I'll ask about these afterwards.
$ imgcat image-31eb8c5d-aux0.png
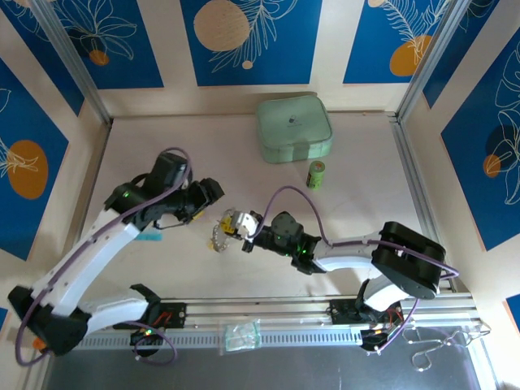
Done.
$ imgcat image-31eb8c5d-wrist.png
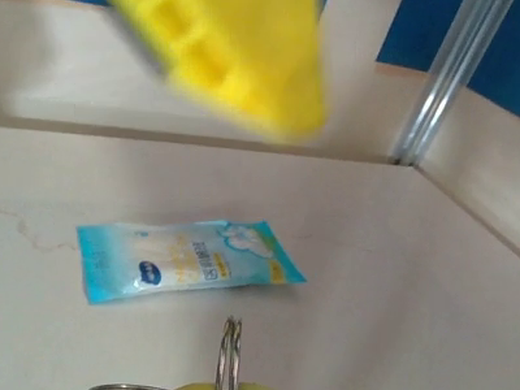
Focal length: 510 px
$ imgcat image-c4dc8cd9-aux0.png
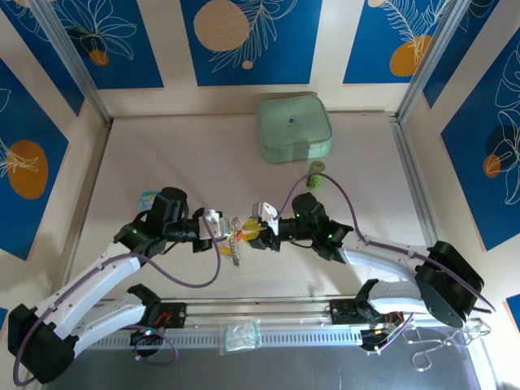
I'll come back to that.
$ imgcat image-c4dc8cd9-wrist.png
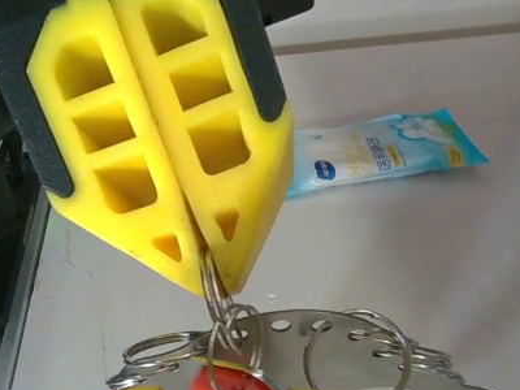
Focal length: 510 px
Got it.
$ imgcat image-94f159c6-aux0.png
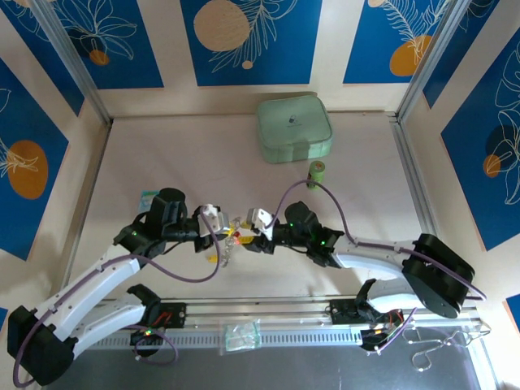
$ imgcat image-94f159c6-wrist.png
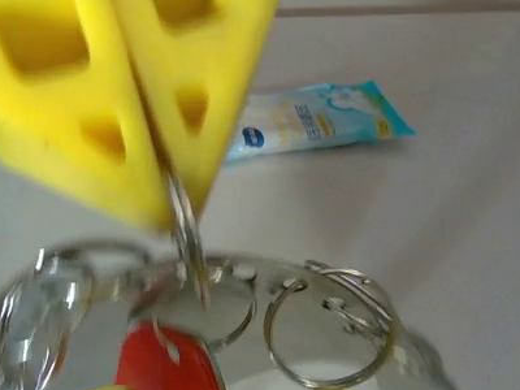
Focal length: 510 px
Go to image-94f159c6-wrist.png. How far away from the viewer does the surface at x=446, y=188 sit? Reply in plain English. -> The estimated depth of the surface at x=446, y=188 from the camera is 397mm.
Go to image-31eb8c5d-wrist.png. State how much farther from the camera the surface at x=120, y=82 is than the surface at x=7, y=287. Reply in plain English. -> Seen from the camera, the surface at x=120, y=82 lies further off than the surface at x=7, y=287 by about 264mm.
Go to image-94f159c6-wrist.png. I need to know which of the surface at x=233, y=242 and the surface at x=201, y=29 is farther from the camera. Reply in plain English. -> Comparing the surface at x=201, y=29 and the surface at x=233, y=242, the more distant object is the surface at x=233, y=242.
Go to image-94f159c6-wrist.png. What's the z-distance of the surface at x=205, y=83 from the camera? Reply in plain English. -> Relative to the camera, the surface at x=205, y=83 sits at a depth of 69mm.
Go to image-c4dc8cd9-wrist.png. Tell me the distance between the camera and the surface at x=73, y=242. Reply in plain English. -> Seen from the camera, the surface at x=73, y=242 lies at a depth of 377mm.
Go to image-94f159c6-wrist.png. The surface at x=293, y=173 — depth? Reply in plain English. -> The camera is separated from the surface at x=293, y=173 by 391mm.
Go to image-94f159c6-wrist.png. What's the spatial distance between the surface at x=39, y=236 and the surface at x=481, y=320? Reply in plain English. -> Taking depth into account, the surface at x=39, y=236 and the surface at x=481, y=320 are 275mm apart.
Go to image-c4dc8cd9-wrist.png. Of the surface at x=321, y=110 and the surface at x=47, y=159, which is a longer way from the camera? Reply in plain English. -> From the camera's viewpoint, the farther of the surface at x=321, y=110 and the surface at x=47, y=159 is the surface at x=321, y=110.
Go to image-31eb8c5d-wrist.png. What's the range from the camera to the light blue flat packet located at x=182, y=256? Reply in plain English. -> Looking through the camera, the light blue flat packet located at x=182, y=256 is about 400mm away.
